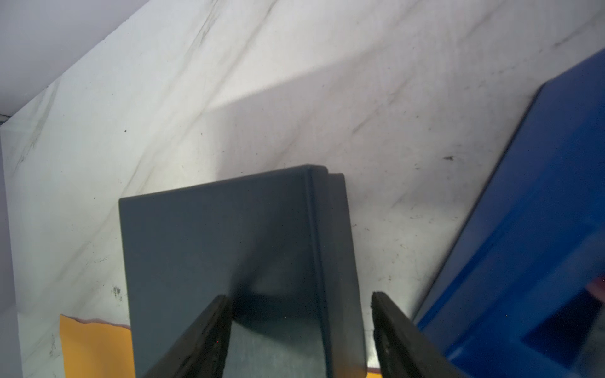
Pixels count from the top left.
What's the range from the camera to point x=445, y=139 (cm)?
Answer: Roughly 12.6 cm.
Can you tell me whether point x=86, y=365 or the blue tape dispenser at x=524, y=245 is closer to the camera?
Answer: The blue tape dispenser at x=524, y=245.
Estimate how far from the lens point x=364, y=195 is. [cm]
Answer: Roughly 14.6 cm.
Along the viewing direction, how far away is point x=138, y=122 (cm)?
Answer: Roughly 25.0 cm.
What's the depth to point x=506, y=15 (cm)?
Answer: Roughly 11.3 cm.
quick q: point x=120, y=136 farther from cam than point x=502, y=253?
Answer: Yes.
